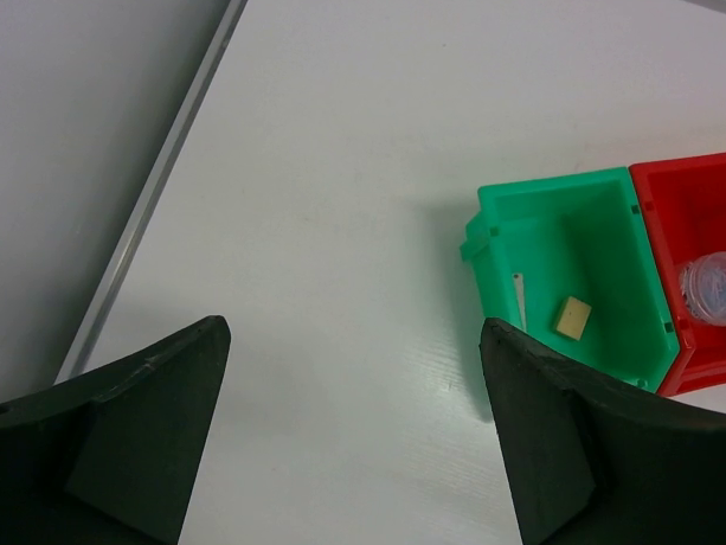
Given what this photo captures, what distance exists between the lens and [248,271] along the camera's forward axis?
38.8 cm

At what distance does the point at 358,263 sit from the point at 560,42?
300 millimetres

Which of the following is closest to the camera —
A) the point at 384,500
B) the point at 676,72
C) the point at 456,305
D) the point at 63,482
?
the point at 63,482

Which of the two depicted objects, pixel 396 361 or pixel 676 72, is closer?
pixel 396 361

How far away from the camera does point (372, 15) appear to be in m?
0.45

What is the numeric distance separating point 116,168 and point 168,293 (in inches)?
5.64

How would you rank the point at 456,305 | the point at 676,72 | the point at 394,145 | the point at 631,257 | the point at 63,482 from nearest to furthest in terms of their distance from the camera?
the point at 63,482, the point at 631,257, the point at 456,305, the point at 394,145, the point at 676,72

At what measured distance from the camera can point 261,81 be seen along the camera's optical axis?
427mm

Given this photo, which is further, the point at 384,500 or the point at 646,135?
the point at 646,135

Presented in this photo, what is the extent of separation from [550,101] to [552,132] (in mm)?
32

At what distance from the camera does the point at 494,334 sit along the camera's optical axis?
0.441 ft

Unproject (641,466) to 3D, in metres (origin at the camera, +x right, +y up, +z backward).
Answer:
(0.038, -0.026, -0.061)

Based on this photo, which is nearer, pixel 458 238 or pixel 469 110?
pixel 458 238

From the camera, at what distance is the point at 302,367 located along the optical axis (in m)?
0.37

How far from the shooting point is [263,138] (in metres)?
0.41

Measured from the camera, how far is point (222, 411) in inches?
14.30

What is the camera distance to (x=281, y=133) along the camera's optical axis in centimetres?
41.6

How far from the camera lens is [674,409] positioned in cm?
7.3

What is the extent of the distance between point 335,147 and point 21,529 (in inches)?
14.96

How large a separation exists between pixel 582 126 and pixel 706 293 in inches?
7.20

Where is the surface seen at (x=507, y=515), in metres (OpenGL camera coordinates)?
(0.113, -0.190, -0.356)

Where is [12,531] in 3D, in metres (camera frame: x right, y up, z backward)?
(-0.049, -0.036, -0.065)

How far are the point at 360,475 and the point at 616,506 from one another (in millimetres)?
317
